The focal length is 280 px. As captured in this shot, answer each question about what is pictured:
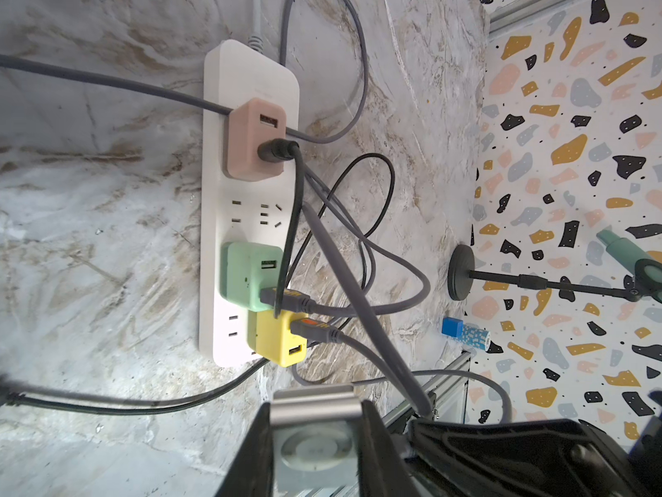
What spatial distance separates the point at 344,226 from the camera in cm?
34.8

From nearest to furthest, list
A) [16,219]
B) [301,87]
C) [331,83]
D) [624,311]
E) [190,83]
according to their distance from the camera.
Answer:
[16,219]
[190,83]
[301,87]
[331,83]
[624,311]

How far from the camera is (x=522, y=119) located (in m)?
0.66

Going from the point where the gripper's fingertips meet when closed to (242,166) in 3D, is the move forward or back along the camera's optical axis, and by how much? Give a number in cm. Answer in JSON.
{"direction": "forward", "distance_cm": 8.1}

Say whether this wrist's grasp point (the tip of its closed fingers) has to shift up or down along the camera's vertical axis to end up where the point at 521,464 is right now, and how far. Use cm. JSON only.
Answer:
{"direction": "down", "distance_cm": 3.5}

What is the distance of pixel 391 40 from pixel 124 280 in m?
0.41

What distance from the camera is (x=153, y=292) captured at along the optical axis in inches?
7.75

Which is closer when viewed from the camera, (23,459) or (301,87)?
(23,459)

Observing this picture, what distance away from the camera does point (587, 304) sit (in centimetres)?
60.9

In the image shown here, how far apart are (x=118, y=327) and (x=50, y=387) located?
0.05 m

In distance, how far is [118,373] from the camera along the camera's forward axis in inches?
7.22

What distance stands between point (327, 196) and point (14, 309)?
0.845 feet

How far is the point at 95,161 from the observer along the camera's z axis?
16.8 centimetres

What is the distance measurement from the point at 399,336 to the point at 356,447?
427 mm

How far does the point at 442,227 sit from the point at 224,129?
18.40 inches

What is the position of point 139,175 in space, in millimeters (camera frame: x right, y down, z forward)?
(-133, -47, 186)

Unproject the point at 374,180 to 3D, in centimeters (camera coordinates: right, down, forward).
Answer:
(5.7, -8.5, 38.4)

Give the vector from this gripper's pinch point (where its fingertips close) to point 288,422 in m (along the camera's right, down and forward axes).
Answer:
(-0.005, -0.010, -0.020)

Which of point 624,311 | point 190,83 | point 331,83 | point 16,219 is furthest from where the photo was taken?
point 624,311

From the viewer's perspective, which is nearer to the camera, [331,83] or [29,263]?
[29,263]

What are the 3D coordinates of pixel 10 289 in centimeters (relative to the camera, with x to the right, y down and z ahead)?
(-18.0, 2.1, 14.4)

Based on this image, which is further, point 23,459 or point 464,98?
point 464,98

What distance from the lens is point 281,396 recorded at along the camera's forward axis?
0.256ft

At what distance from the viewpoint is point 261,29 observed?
0.809 feet

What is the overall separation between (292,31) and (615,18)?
66.2 centimetres

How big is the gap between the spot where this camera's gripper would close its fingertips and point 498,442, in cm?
9.4

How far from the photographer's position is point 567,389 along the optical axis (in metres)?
0.63
